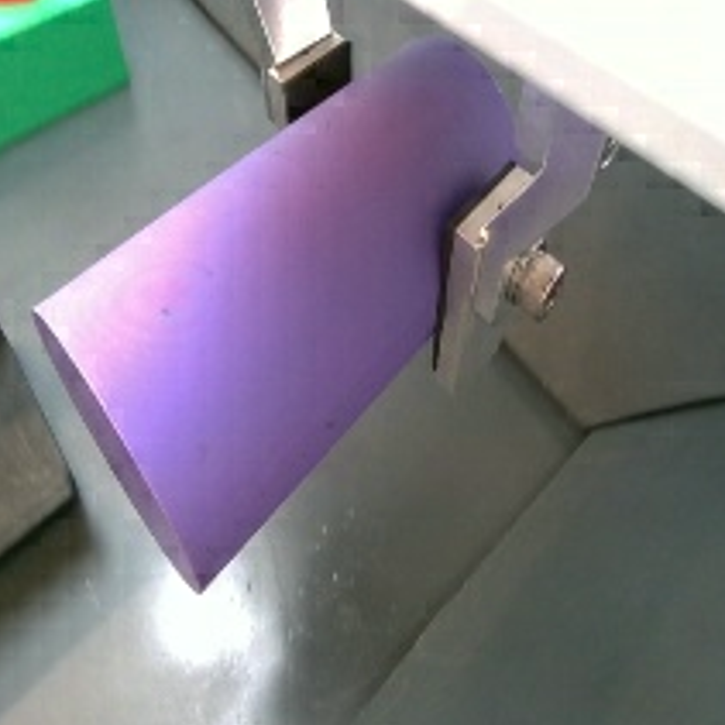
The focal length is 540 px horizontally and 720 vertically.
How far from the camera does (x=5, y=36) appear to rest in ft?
1.049

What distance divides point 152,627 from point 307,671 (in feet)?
0.219

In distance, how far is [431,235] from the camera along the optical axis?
0.119 meters

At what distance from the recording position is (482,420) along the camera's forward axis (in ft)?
0.905

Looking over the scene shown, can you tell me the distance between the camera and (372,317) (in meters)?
0.111

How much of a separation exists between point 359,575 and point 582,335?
0.462 ft

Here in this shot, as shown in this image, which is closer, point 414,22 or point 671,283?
point 671,283

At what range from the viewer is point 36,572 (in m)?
0.229

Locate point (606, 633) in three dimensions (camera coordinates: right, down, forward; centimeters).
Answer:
(8.2, 6.9, 17.8)

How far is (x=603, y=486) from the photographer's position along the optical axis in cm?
23.2

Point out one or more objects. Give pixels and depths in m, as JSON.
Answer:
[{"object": "peg", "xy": [259, 304], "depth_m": 0.098}]

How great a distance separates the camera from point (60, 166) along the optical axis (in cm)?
34.3

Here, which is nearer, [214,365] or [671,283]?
[214,365]

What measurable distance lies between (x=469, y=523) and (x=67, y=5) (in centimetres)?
33.6

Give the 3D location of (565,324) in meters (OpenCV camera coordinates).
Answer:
(0.103, -0.014, 0.272)

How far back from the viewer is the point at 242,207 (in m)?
0.105

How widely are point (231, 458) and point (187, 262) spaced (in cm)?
2.8

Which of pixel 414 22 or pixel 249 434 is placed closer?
pixel 249 434
